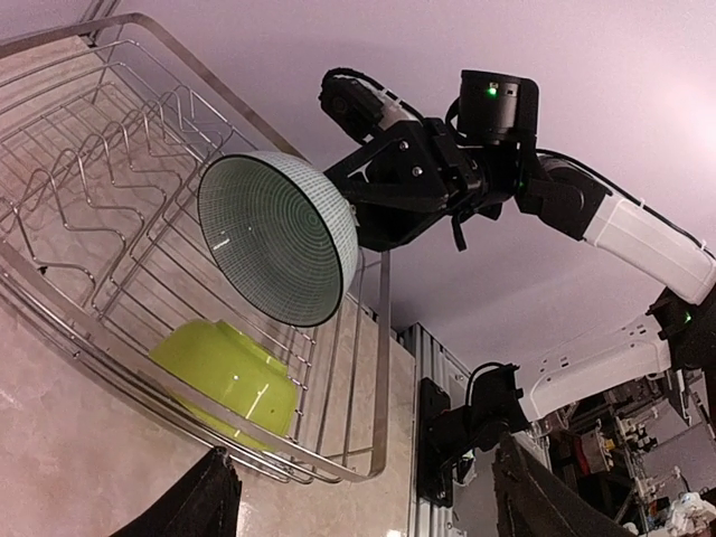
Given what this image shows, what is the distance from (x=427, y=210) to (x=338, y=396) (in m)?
0.261

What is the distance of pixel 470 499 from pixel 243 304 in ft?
1.421

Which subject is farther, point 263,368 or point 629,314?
point 629,314

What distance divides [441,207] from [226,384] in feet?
0.582

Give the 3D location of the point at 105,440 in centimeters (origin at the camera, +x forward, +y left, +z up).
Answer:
(21.6, 17.5, -11.8)

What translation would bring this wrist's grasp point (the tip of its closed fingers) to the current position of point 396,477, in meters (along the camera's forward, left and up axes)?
(0.332, -0.043, -0.197)

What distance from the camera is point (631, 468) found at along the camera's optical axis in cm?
217.8

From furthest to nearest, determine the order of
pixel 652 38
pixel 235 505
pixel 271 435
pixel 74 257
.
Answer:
pixel 652 38, pixel 74 257, pixel 271 435, pixel 235 505

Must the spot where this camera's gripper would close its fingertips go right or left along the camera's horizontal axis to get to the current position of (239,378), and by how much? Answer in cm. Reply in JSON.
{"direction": "left", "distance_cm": 7.1}

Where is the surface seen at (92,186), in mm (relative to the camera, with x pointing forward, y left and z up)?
(311, 253, 79)

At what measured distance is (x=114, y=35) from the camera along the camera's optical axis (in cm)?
44.4

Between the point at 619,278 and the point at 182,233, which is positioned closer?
the point at 182,233

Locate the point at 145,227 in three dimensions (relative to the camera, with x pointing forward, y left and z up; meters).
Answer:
(0.342, 0.205, 0.040)

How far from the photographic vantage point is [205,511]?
0.238 ft

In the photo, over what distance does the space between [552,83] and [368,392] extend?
46.4cm

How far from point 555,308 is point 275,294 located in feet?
1.828

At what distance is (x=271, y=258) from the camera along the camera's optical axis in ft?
0.802

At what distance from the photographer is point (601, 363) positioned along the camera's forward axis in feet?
1.264

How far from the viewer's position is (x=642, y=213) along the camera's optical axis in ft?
0.968

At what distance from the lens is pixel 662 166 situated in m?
0.460

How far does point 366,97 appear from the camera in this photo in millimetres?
295

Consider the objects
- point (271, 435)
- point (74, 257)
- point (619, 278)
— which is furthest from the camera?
point (619, 278)

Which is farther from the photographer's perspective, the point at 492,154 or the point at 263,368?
the point at 492,154

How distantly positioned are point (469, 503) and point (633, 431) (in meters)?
2.879

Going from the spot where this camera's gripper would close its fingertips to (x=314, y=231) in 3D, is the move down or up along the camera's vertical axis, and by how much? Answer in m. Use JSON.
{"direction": "up", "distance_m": 0.072}

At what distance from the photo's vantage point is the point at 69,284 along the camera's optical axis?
0.253 m

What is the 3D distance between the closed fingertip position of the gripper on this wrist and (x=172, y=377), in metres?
0.124
